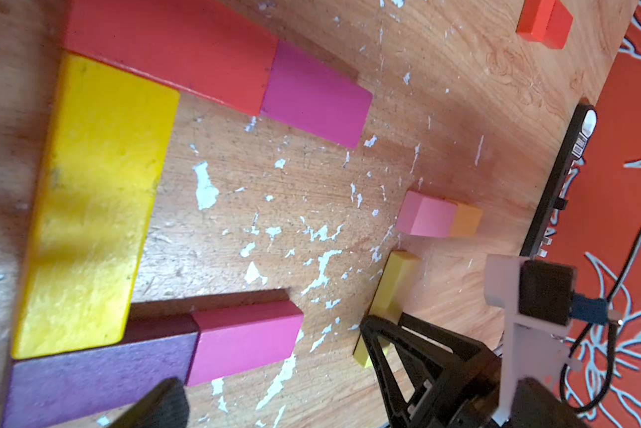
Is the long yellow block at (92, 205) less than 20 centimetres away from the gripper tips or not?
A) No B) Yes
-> B
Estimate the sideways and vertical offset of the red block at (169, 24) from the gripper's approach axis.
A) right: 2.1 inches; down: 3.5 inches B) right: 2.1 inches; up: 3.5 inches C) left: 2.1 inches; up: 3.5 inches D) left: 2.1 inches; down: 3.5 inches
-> C
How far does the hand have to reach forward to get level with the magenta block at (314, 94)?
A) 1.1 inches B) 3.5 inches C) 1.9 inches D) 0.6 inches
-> B
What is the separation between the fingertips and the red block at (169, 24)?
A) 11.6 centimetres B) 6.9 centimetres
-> A
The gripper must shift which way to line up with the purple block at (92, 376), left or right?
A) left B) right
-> A
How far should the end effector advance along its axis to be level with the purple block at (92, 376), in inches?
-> 0.8 inches.
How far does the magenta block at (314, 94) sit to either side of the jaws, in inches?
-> Left: 0.6 inches.
